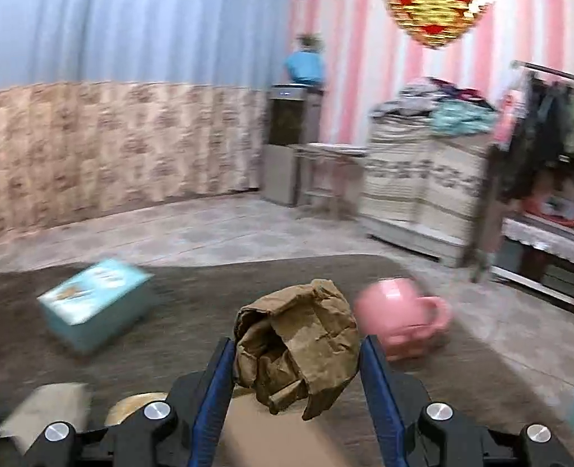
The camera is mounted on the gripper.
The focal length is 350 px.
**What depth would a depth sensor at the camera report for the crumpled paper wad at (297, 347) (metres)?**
0.1 m.

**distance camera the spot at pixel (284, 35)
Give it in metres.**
2.9 m.

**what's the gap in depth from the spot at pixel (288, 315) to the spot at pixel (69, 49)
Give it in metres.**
1.6 m.

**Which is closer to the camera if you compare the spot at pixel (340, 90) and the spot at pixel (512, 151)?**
The spot at pixel (512, 151).

